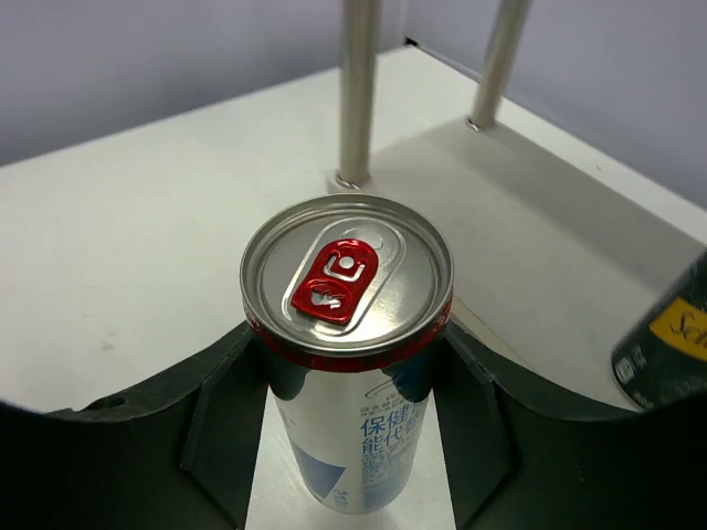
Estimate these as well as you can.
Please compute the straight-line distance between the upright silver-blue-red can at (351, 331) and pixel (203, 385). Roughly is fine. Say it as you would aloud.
Three centimetres.
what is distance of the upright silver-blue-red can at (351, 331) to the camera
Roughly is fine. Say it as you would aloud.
Nine centimetres.
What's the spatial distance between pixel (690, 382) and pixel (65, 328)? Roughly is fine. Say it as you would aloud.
Forty centimetres.
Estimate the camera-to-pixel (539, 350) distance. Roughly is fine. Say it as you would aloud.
Twenty-six centimetres.
